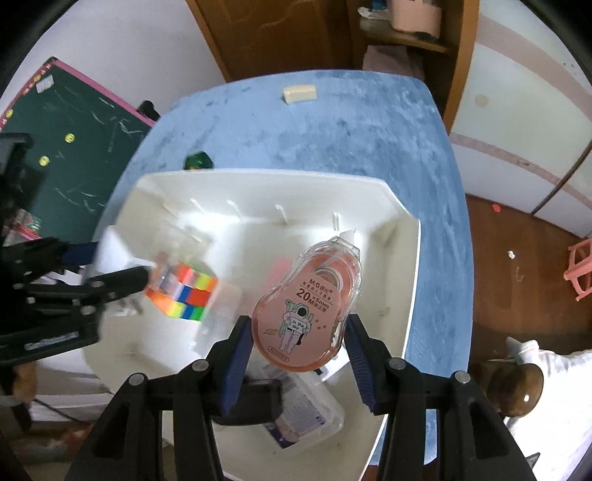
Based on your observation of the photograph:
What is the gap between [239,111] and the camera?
0.365 meters

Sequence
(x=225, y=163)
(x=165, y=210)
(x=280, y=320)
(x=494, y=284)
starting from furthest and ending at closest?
(x=494, y=284) > (x=225, y=163) > (x=165, y=210) > (x=280, y=320)

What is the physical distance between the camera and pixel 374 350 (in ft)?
0.277

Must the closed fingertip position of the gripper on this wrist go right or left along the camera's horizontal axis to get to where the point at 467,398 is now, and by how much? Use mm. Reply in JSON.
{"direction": "right", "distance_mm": 57}

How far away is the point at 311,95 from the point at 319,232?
0.273 meters

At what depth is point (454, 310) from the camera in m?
0.189

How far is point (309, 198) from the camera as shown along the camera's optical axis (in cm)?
19.8

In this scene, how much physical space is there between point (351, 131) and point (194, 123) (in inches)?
13.11

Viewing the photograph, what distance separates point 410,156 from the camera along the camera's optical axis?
25.8 centimetres

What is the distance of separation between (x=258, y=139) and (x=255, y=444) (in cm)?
39.4

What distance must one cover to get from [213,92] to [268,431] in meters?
0.656

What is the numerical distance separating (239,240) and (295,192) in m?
0.101

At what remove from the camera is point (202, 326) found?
0.235 metres

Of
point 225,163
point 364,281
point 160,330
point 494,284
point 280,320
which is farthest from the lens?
point 494,284

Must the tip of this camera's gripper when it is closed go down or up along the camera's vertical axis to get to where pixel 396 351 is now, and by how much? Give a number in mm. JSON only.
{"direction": "down", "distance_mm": 19}

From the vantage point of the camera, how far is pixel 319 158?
282 millimetres

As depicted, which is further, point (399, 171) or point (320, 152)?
point (320, 152)

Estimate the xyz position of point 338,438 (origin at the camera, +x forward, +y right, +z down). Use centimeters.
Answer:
(17.0, 3.8, 17.1)

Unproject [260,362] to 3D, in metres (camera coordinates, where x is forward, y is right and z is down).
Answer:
(0.156, -0.029, 0.075)

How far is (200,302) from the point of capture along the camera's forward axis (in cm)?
22.6

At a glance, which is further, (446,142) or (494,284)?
(494,284)

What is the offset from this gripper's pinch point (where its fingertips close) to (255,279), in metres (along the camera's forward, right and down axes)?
(0.112, -0.048, -0.017)

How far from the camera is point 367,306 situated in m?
0.209

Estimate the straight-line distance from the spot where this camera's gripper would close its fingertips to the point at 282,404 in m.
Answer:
0.066

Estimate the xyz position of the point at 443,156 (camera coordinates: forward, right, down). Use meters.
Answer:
(0.249, 0.201, -0.146)

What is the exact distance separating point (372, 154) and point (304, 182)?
152mm

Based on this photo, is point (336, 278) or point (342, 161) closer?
point (336, 278)
